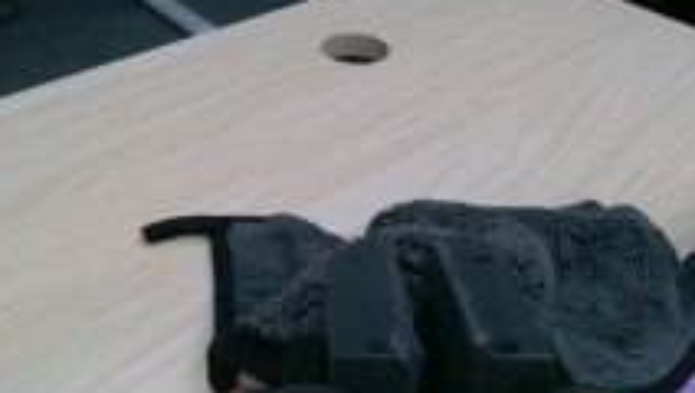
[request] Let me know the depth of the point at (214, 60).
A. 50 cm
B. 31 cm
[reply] A. 50 cm
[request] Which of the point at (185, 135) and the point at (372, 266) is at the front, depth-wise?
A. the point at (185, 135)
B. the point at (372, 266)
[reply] B. the point at (372, 266)
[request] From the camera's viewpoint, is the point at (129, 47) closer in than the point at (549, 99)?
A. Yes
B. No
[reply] B. No
